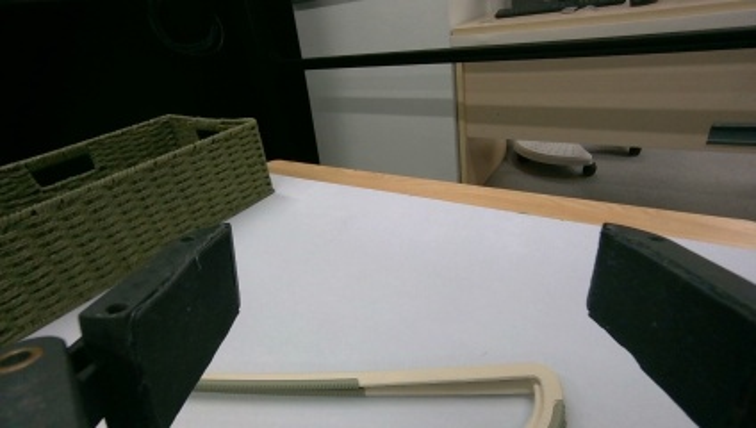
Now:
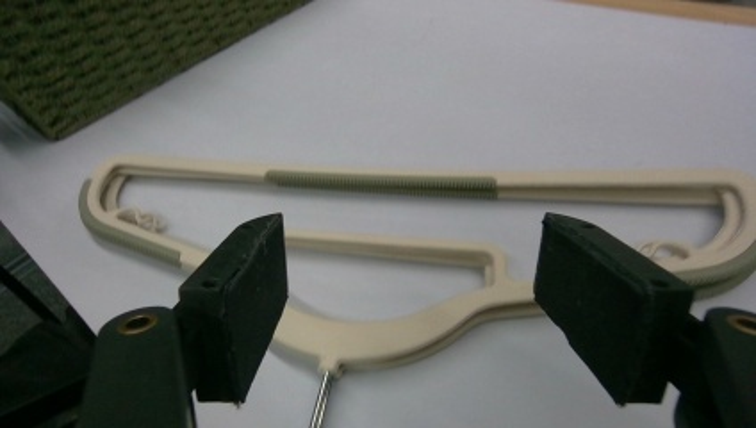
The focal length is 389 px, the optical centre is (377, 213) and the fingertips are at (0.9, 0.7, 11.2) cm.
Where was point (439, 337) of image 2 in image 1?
out of view
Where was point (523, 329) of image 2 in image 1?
out of view
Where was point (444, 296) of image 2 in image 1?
out of view
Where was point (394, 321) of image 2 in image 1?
out of view
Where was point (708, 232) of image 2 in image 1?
[521, 423]
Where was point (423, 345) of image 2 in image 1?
out of view
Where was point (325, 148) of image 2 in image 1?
[235, 349]
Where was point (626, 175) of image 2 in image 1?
[464, 369]
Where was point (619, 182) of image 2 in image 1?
[458, 377]
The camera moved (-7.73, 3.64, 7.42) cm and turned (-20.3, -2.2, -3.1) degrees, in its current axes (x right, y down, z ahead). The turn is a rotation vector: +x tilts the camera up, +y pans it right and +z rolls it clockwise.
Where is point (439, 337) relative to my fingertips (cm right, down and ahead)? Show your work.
Same point in image 1: out of view, so can't triangulate
Depth ≈ 18.3 cm
Right of the camera = (x - centre x) × depth / focal length = (439 - 377) × 18.3 / 389 = 2.9 cm
Down from the camera = (y - centre y) × depth / focal length = (337 - 213) × 18.3 / 389 = 5.8 cm
Offset = (right, down, depth) - fingertips = (2.9, 5.8, 18.3) - (0.9, 0.7, 11.2) = (2.0, 5.1, 7.1) cm
If I closed now, would that point be between the fingertips? no
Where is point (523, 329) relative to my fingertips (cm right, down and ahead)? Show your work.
Same point in image 1: out of view, so can't triangulate
Depth ≈ 18.4 cm
Right of the camera = (x - centre x) × depth / focal length = (523 - 377) × 18.4 / 389 = 6.9 cm
Down from the camera = (y - centre y) × depth / focal length = (329 - 213) × 18.4 / 389 = 5.5 cm
Offset = (right, down, depth) - fingertips = (6.9, 5.5, 18.4) - (0.9, 0.7, 11.2) = (6.0, 4.8, 7.2) cm
If I closed now, would that point be between the fingertips? no
